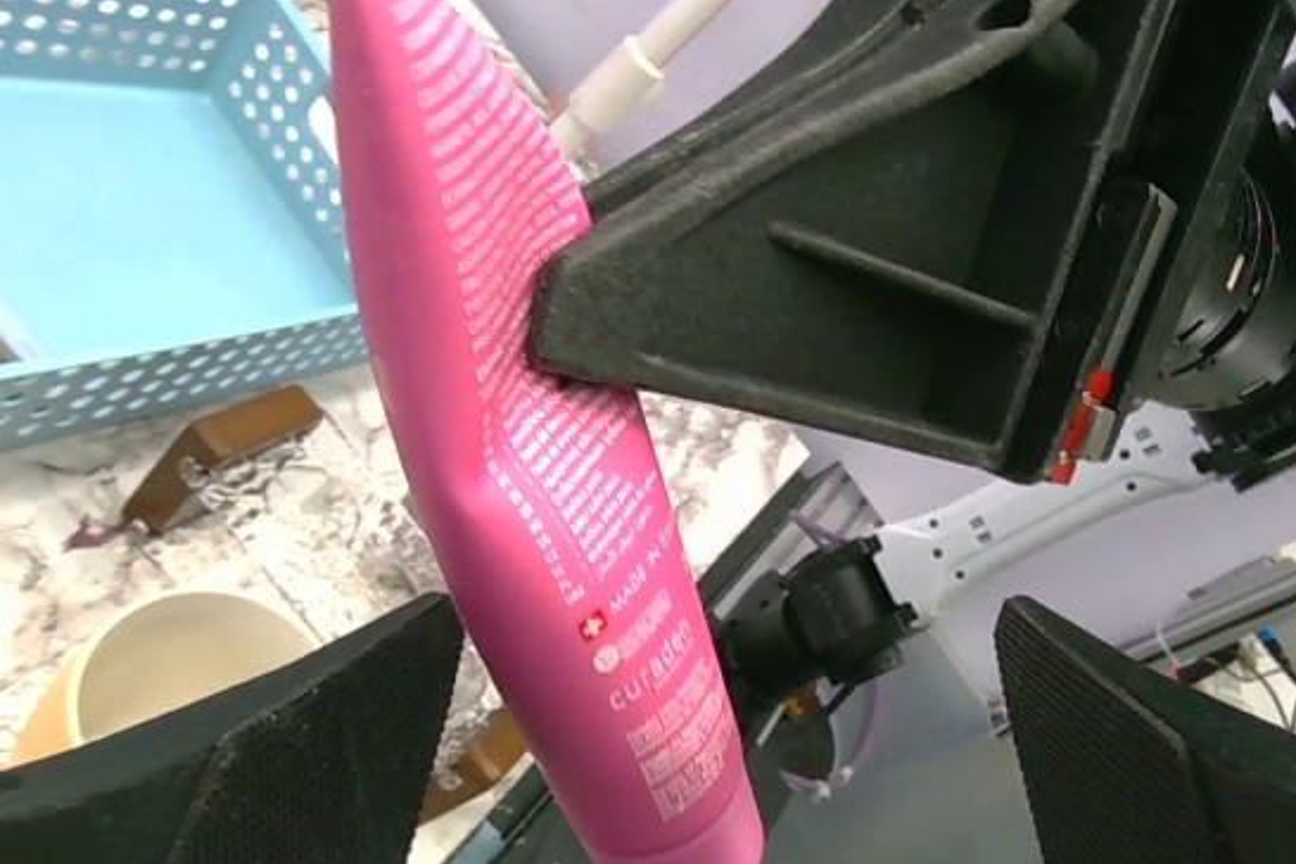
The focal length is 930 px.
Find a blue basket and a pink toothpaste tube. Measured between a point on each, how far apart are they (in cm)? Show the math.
Blue basket: pixel (172, 207), depth ≈ 49.4 cm
Pink toothpaste tube: pixel (535, 485), depth ≈ 10.6 cm
Difference across the image ≈ 33.2 cm
Depth difference = 49.4 - 10.6 = 38.8 cm
Distance = sqrt(difference across the image^2 + depth difference^2) = sqrt(33.2^2 + 38.8^2) = 51.1 cm
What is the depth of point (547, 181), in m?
0.103
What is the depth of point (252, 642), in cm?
32.9
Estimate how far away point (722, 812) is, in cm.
13.9
